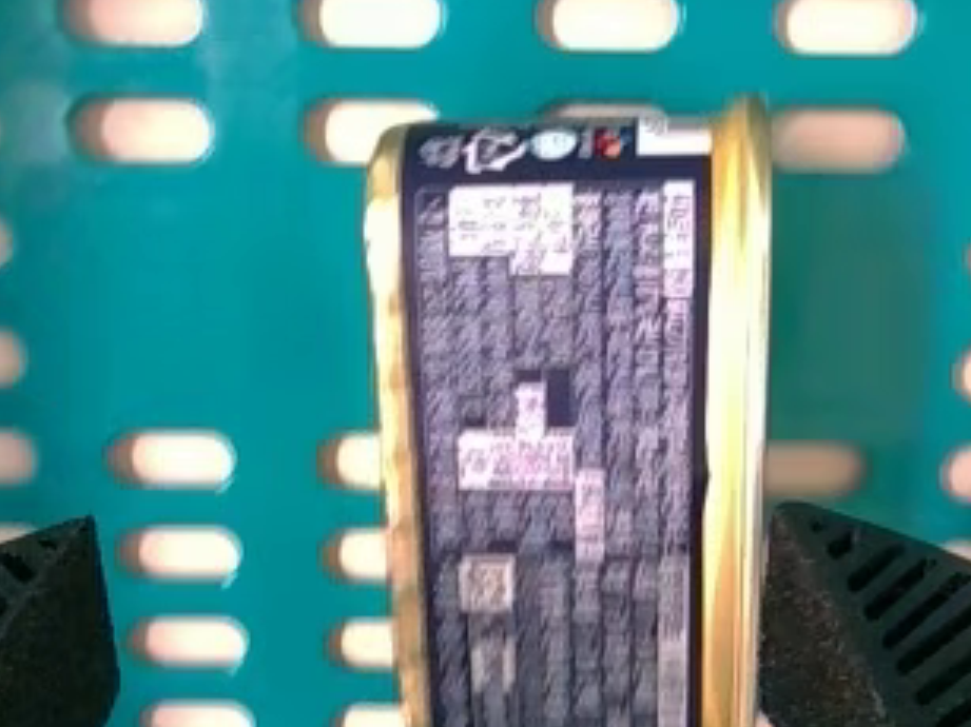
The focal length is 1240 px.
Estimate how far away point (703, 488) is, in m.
0.162
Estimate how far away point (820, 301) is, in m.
0.208
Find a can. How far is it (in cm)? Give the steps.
Position in the image: (570, 270)
Opposite edges: (380, 432), (762, 439)
Apparent size = sqrt((762 - 380)^2 + (439 - 432)^2) = 382 px
Real size ≈ 5.1 cm
Distance = focal length * real size / apparent size = 1240 * 5.1 / 382 = 16.6 cm
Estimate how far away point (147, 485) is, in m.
0.222
